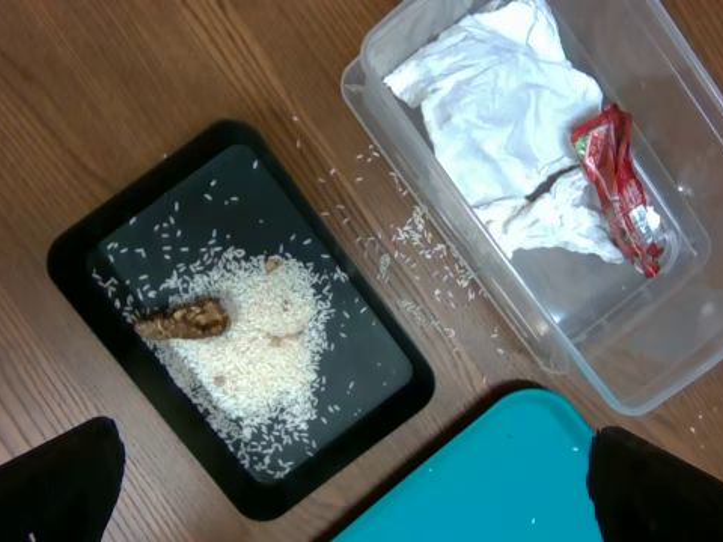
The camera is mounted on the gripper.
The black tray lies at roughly three hundred ninety-nine millimetres from the camera.
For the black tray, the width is one hundred ninety-eight millimetres.
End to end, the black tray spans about two hundred eighty-seven millimetres.
